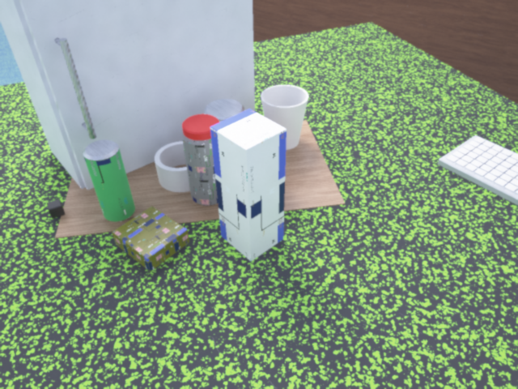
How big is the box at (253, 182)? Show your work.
Physical span ≈ 21.8 cm
Endpoints: (246, 110), (261, 254)
Span in the image = √((261 - 246)² + (254 - 110)²) = 145 px
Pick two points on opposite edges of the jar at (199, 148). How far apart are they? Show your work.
Physical span ≈ 15.3 cm
Endpoints: (199, 203), (200, 114)
Span in the image = √((200 - 199)² + (203 - 114)²) = 89 px
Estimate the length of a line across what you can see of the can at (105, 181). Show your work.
Physical span ≈ 5.1 cm
Endpoints: (93, 186), (126, 175)
Span in the image = √((126 - 93)² + (186 - 175)²) = 35 px
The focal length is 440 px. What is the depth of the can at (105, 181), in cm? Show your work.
Depth = focal length · physical span / span in the image = 440 · 5.1 / 35 = 64.1 cm
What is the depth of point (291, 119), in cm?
83.0
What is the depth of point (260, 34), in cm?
344.7
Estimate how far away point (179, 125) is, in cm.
85.1
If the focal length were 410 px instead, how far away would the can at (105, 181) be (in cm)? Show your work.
Depth = focal length · physical span / span in the image = 410 · 5.1 / 35 = 59.7 cm
